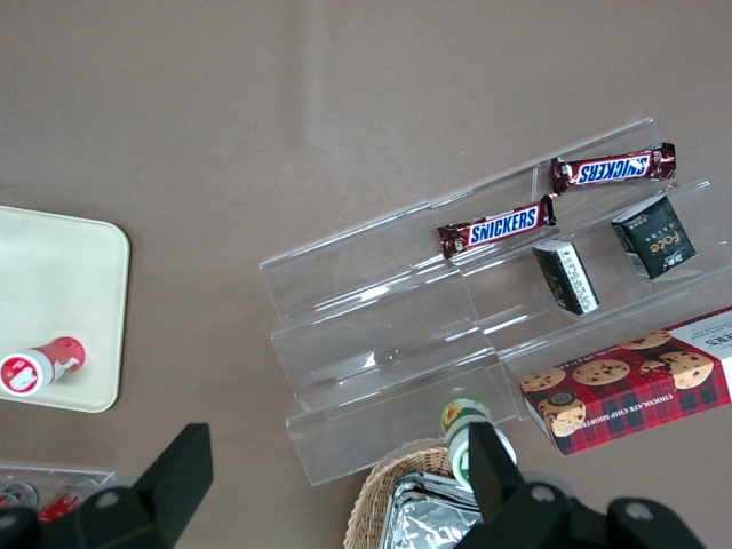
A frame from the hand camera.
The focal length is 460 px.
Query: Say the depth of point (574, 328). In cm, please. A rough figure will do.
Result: 53 centimeters.
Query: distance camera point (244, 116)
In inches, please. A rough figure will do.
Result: 22 inches.
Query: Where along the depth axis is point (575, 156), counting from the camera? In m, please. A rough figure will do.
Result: 0.56 meters.
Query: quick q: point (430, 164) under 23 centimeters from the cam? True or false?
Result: False.
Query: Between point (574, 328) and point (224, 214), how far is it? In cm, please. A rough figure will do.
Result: 45 centimeters.
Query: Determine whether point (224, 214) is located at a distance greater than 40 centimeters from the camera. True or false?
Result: True.
